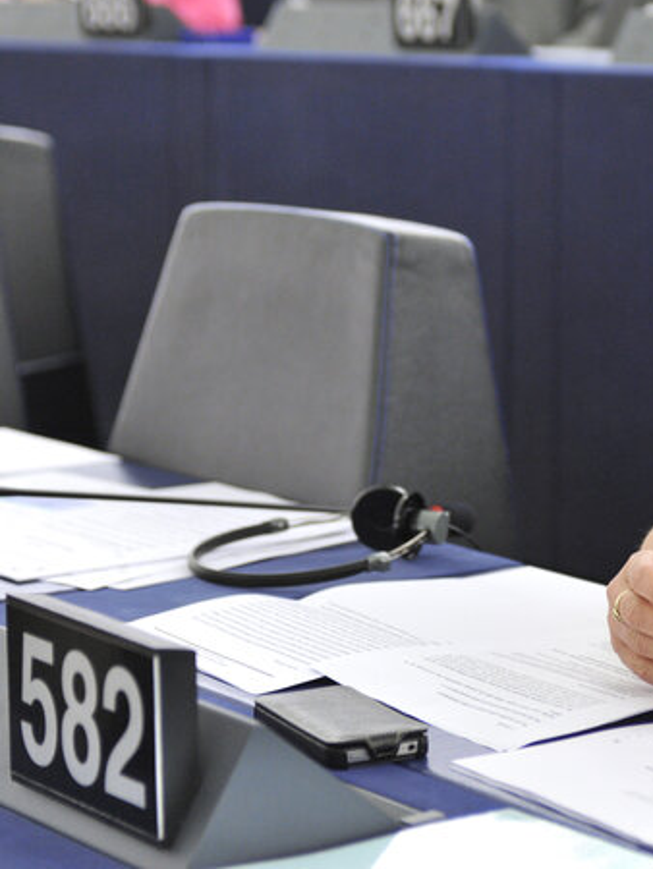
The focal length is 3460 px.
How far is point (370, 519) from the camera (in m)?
2.166
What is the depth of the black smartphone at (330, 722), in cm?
179.8
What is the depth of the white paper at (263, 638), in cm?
198.5
